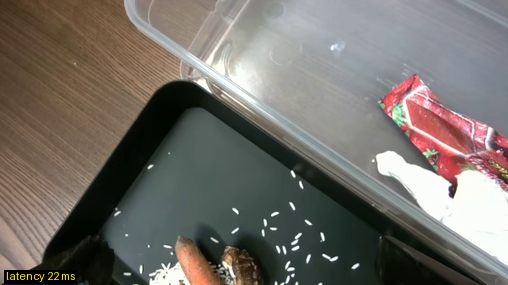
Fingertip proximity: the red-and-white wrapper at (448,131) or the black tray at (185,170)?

the black tray

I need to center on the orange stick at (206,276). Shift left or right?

left

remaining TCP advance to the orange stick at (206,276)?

approx. 0.071 m

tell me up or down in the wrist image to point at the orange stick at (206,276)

down

